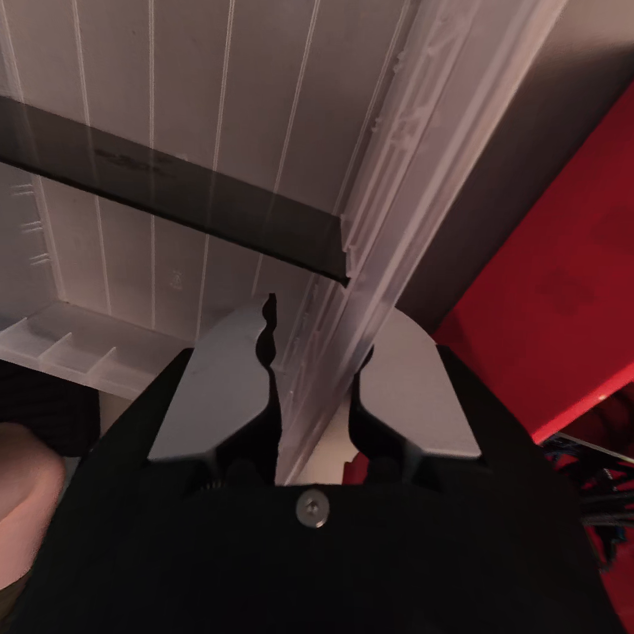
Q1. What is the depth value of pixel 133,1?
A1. It's roughly 0.119 m from the lens.

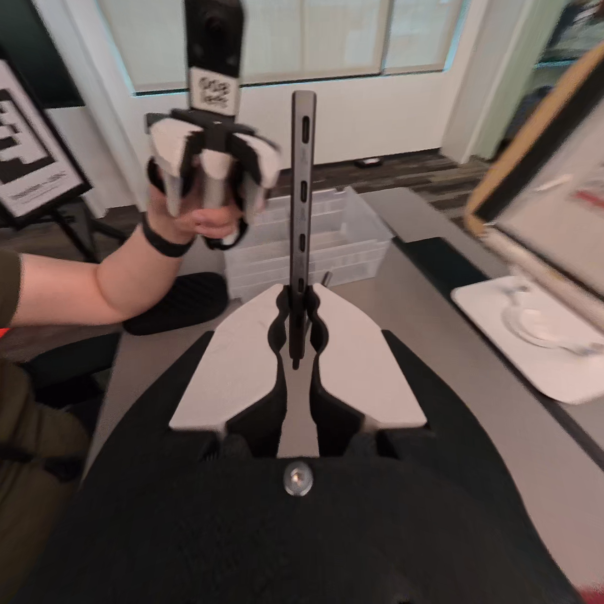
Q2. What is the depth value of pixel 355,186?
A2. It's roughly 2.515 m from the lens.

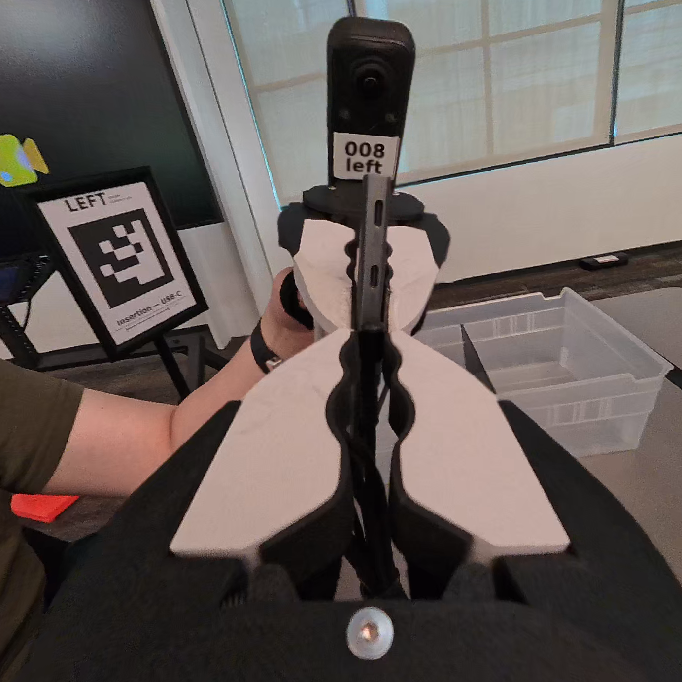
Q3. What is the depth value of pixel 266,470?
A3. It's roughly 0.078 m from the lens.

